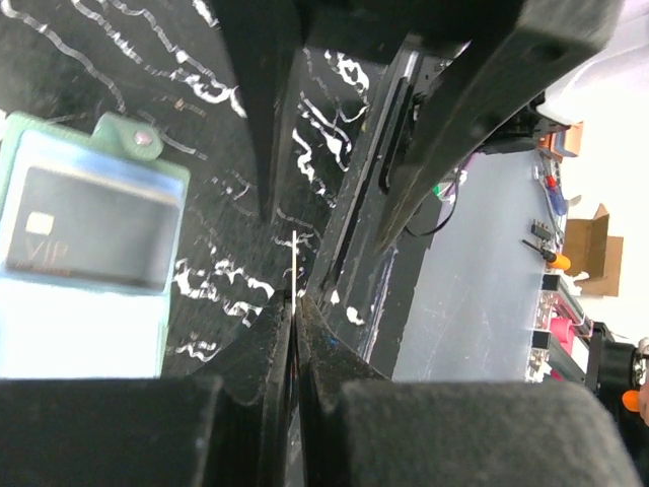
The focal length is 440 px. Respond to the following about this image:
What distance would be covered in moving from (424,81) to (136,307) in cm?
39.7

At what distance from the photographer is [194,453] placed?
3.1 centimetres

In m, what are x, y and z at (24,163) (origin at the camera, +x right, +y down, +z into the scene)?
(-0.149, -0.040, 0.208)

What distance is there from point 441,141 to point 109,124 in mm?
186

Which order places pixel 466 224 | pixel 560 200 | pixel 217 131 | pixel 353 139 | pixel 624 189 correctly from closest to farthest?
pixel 217 131
pixel 353 139
pixel 466 224
pixel 560 200
pixel 624 189

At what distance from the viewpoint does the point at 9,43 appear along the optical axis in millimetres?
212

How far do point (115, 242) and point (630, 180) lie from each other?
253.6cm

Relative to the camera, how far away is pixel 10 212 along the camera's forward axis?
0.203 meters

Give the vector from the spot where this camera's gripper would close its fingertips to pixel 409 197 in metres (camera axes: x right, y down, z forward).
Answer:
(0.043, -0.037, 0.023)

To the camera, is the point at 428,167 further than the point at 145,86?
No

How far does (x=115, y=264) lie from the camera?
9.44 inches

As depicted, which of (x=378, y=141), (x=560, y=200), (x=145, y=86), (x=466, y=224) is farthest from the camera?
(x=560, y=200)

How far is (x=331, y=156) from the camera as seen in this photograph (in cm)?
39.3

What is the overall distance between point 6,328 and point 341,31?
20.2 centimetres

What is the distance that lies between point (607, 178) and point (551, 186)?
5.783ft

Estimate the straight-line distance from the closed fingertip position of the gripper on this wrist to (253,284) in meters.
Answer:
0.183

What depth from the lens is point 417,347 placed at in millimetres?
494

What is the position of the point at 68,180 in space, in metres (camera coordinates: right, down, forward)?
(-0.135, -0.033, 0.222)

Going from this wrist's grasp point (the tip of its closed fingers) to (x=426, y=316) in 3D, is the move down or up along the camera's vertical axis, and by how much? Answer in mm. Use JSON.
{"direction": "down", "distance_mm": 64}

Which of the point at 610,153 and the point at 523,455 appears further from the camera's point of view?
the point at 610,153

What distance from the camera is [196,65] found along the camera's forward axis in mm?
292

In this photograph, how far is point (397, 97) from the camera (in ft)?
1.545

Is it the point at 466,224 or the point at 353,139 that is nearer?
the point at 353,139

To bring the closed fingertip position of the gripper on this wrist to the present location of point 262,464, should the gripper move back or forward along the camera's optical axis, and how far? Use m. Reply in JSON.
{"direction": "back", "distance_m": 0.091}

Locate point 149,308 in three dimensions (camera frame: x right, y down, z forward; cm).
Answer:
(-10.5, 3.9, 25.7)

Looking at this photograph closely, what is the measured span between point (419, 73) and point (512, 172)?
29.0 cm

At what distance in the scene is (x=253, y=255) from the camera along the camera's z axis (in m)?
0.327
